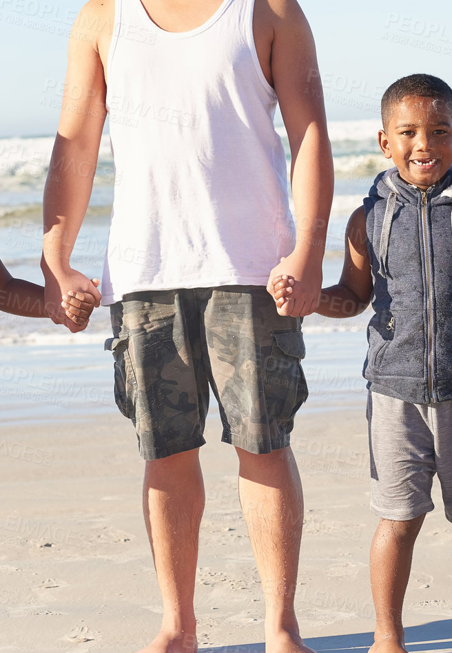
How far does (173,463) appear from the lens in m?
3.06

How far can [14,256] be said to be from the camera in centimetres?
1211

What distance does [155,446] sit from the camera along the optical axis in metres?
2.96

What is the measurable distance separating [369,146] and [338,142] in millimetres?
1052

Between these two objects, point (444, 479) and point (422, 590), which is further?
point (422, 590)

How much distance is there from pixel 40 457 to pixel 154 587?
65.1 inches

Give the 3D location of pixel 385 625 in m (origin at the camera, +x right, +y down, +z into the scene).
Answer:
(0.42, 0.79, 2.93)

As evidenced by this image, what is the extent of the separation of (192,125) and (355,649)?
4.93 ft

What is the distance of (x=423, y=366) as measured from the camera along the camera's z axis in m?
2.86

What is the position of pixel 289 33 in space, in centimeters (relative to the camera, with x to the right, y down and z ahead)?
(17, -77, 284)

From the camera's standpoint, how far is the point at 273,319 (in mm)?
2875

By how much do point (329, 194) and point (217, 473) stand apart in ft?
6.88

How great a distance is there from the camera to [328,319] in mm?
8434

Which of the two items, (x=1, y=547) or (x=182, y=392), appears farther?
(x=1, y=547)

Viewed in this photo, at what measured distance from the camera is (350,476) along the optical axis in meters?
4.68

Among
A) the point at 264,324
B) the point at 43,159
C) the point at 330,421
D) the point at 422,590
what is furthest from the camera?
the point at 43,159

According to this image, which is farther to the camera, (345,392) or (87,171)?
(345,392)

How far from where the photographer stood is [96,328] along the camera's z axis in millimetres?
8113

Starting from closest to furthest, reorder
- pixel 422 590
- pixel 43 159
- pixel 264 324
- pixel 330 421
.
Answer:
pixel 264 324
pixel 422 590
pixel 330 421
pixel 43 159

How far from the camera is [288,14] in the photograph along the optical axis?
2849mm

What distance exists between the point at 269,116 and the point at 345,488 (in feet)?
6.75

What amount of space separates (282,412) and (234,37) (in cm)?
99

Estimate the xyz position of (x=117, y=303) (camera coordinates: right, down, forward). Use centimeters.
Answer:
(-30, -6, 299)
